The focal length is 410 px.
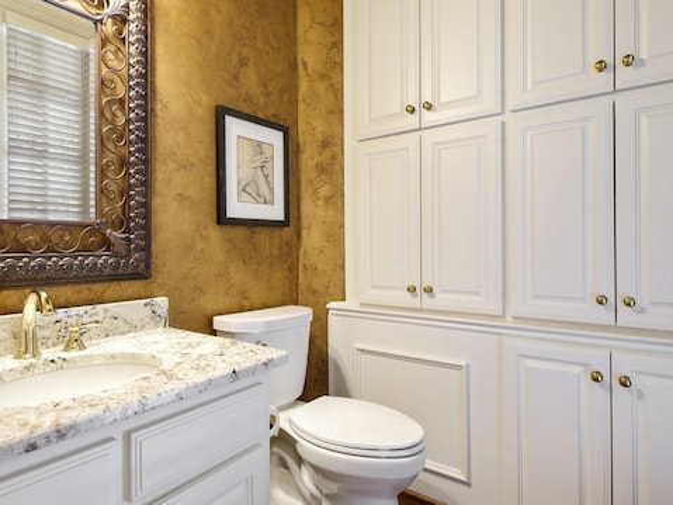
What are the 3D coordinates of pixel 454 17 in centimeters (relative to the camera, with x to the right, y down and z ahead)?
(43, -87, 159)

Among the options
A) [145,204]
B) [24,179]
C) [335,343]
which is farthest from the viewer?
[335,343]

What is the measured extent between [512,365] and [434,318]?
298 millimetres

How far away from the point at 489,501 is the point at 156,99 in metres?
1.82

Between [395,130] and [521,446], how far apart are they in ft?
4.06

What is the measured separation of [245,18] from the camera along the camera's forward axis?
1.72 m

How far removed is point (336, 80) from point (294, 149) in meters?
0.37

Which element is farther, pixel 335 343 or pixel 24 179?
pixel 335 343

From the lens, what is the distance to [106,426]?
2.23ft

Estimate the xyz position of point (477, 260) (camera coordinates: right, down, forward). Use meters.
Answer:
(0.50, 0.03, 1.56)

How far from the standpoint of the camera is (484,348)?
1541 mm

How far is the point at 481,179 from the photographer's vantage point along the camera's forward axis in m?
1.55

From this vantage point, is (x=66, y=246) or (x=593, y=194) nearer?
(x=66, y=246)

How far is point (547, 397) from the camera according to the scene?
1431 millimetres

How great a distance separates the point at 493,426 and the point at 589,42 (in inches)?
50.7

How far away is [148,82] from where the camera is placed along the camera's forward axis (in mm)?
1295

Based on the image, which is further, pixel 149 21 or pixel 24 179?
pixel 149 21

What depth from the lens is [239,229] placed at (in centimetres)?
170

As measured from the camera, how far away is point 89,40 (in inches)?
45.4

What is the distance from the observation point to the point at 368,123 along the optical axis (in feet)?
5.90

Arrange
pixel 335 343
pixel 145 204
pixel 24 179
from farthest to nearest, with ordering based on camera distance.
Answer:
pixel 335 343, pixel 145 204, pixel 24 179

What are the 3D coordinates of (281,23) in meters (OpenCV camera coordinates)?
(-0.26, -1.08, 1.93)

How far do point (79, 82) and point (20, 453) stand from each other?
1.01 m
